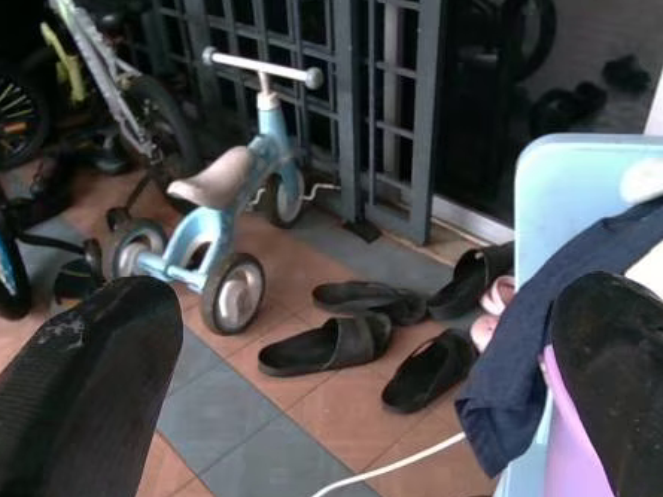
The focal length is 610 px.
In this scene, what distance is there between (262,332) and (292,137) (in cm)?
56.7

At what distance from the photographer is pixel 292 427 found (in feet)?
3.450

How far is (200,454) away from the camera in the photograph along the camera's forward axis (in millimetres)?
1026

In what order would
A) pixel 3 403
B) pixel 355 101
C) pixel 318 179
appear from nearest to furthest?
pixel 3 403
pixel 355 101
pixel 318 179

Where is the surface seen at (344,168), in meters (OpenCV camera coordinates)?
(0.031, -0.189, 1.439)

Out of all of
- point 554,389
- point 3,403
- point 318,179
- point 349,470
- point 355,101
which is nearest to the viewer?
point 3,403

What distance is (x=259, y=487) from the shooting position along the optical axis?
0.964 metres

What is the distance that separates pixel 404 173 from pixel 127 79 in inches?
29.19

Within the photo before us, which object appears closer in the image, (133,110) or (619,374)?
(619,374)

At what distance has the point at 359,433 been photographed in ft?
3.388

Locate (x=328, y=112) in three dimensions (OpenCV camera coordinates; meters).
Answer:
(-0.007, -0.319, 1.424)

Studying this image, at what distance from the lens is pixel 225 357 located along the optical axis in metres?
1.194

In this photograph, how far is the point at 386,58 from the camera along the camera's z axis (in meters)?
1.286

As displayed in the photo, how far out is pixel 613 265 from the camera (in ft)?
1.179

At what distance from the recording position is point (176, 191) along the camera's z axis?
1.214m

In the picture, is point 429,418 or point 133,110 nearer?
point 429,418

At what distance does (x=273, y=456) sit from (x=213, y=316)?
307 millimetres

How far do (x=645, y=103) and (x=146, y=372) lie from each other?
119.3 cm

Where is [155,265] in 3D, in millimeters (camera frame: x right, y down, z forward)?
(-381, 37, 1304)

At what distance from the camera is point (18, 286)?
52.42 inches

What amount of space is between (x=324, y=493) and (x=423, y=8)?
88.1 centimetres

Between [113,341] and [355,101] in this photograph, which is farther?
[355,101]

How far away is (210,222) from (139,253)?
0.602 feet
